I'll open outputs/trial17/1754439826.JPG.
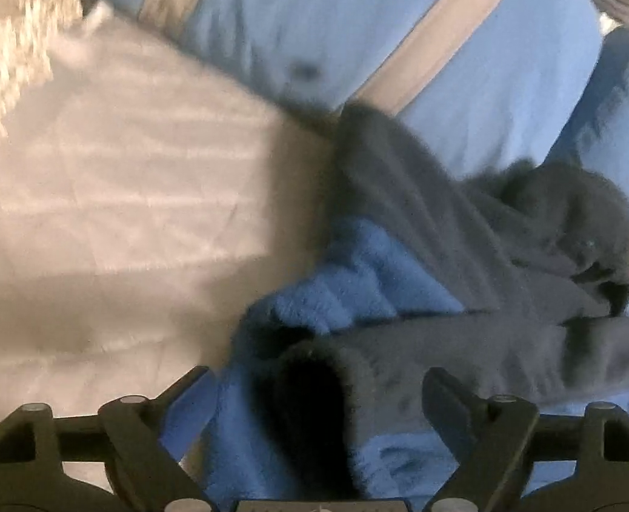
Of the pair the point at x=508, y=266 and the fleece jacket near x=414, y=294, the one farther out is the point at x=508, y=266.
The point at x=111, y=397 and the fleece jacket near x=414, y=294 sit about 16.7 cm from each other.
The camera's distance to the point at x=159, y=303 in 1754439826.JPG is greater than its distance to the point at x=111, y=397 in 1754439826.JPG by 4.1 cm.
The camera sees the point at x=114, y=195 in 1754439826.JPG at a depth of 22.6 cm.
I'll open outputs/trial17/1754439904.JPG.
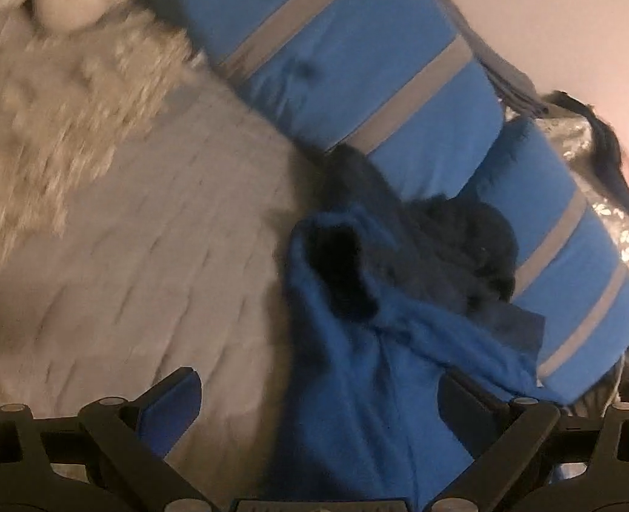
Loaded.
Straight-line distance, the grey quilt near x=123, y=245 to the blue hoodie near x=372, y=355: 20.2 cm.
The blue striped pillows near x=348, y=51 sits 54.2 cm from the camera.
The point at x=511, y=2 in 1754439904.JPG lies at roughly 81.1 cm from the camera.
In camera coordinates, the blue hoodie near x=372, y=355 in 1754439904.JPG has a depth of 34.7 cm.
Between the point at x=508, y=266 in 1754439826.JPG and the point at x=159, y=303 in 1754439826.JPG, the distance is 25.5 cm.
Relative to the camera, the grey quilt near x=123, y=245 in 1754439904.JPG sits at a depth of 25.6 cm.
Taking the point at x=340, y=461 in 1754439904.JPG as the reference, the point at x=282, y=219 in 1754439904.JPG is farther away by 20.6 cm.
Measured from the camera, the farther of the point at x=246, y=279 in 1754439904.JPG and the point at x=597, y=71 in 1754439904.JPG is the point at x=597, y=71 in 1754439904.JPG.
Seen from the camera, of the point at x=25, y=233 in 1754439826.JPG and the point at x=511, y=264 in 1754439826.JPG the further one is the point at x=511, y=264 in 1754439826.JPG.
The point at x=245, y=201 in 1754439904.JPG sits 40.6 cm from the camera.
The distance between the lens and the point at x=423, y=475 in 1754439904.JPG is 29.1 cm.
